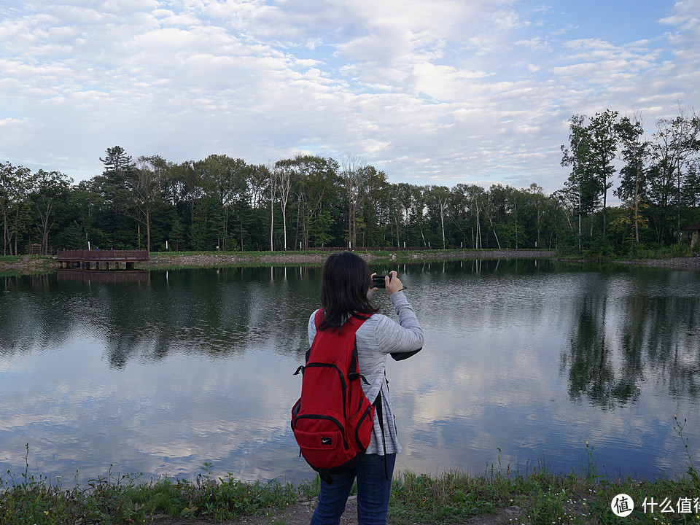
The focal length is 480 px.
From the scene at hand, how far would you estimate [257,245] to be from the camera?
63.1 m

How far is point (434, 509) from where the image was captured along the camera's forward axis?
3939 mm

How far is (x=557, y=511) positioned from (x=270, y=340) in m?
9.51

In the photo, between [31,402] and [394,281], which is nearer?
[394,281]

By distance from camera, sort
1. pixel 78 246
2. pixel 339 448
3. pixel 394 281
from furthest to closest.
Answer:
pixel 78 246, pixel 394 281, pixel 339 448

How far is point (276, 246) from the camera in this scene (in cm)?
6212

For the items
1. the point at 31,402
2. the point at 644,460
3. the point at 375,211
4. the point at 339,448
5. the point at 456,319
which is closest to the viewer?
the point at 339,448

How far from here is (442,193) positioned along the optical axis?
78291mm

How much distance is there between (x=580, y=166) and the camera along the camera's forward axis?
49031mm

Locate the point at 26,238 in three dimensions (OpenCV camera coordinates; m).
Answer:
(-35.77, -2.62, 52.60)

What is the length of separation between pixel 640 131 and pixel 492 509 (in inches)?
2046

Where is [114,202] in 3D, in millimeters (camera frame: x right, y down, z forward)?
(-27712, -7087, 56215)

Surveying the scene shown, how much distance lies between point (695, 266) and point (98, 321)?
40067 mm

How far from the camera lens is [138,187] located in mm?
54655

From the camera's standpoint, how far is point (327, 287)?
2457 mm

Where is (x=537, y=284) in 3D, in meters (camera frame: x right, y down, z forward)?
(10.08, 1.16, 26.18)

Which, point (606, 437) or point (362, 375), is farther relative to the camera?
point (606, 437)

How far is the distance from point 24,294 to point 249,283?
10.8m

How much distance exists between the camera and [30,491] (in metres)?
4.18

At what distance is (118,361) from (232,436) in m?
5.38

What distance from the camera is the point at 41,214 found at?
51.3m

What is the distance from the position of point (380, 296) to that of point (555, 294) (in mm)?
7594

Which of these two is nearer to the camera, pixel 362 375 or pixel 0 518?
pixel 362 375
